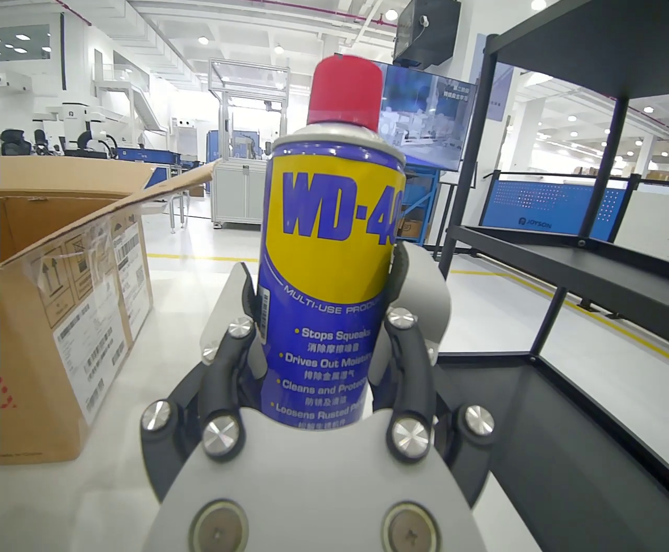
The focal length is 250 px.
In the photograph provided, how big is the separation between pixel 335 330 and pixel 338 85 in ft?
0.301

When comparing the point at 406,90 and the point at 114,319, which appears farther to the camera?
the point at 406,90

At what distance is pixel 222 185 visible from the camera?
11.663 feet

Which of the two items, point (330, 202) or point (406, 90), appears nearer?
point (330, 202)

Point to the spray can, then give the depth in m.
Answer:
[329, 210], 0.085 m

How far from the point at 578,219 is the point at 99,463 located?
3.293 meters

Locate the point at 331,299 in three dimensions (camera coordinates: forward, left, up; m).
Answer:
(0.091, -0.002, -0.013)

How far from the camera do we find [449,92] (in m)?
2.691

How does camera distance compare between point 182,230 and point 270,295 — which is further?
point 182,230

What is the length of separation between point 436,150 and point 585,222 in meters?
2.741

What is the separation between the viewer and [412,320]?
81mm

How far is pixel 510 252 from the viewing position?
0.383 meters

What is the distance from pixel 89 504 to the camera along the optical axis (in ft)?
0.482

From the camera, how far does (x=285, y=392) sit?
0.102 m

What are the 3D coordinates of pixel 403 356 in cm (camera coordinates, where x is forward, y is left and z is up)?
(7.4, -2.3, -2.8)

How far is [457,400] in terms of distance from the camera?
2.87 inches

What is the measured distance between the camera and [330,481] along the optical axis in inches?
1.98

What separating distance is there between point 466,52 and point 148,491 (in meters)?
4.008
